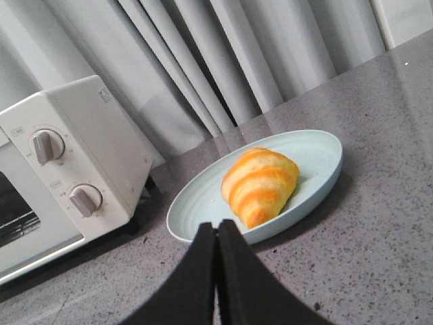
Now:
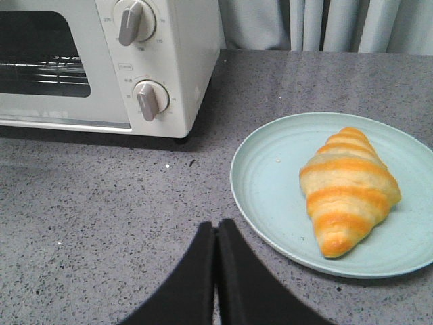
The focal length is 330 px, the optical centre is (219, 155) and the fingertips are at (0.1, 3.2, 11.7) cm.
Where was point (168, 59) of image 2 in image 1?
[84, 161]
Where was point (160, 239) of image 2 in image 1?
[123, 303]
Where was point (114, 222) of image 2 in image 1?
[82, 314]
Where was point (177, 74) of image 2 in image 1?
[95, 169]
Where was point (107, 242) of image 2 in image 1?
out of view
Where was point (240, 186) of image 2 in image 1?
[182, 230]
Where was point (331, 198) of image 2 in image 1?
[239, 189]
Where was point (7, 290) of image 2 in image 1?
out of view
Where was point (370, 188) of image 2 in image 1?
[263, 167]
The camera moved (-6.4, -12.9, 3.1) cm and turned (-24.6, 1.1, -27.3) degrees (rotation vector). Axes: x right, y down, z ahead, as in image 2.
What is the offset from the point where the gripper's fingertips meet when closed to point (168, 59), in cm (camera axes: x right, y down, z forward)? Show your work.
In image 1: (84, 161)
Lens distortion: small
Corrected for the turn = (84, 161) rotated by (24.6, -1.1, 27.3) degrees = (109, -61)
Parallax in y = -61 - 59 = -120 px
Pixels from centre = -61 - 155 = -216 px
Depth = (focal length * move down - pixels from centre * move ahead) / parallax = (330 * (-12.9) - (-216) * 3.1) / (-120) = (-4257 - (-669.6)) / (-120) = -3587.4 / (-120) = 29.9 cm
Right of the camera ~ -4.5 cm
Down from the camera ~ -8.6 cm
Offset = (right, down, depth) - fingertips = (-4.5, -8.6, 29.9) - (0.1, 3.2, 11.7) = (-4.6, -11.8, 18.2) cm
Between the fingers? no
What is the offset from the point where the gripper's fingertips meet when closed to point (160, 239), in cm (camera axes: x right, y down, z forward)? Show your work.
In image 1: (123, 303)
Lens distortion: small
Corrected for the turn = (123, 303) rotated by (24.6, -1.1, 27.3) degrees = (100, 101)
Parallax in y = 101 - 239 = -138 px
Pixels from centre = 101 - 155 = -54 px
Depth = (focal length * move down - pixels from centre * move ahead) / parallax = (330 * (-12.9) - (-54) * 3.1) / (-138) = (-4257 - (-167.4)) / (-138) = -4089.6 / (-138) = 29.6 cm
Right of the camera = (x - centre x) * depth / focal length = (160 - 219) * 29.6 / 330 = -5.3 cm
Down from the camera = (y - centre y) * depth / focal length = (239 - 155) * 29.6 / 330 = 7.5 cm
Offset = (right, down, depth) - fingertips = (-5.3, 7.5, 29.6) - (0.1, 3.2, 11.7) = (-5.4, 4.3, 17.9) cm
Between the fingers? no
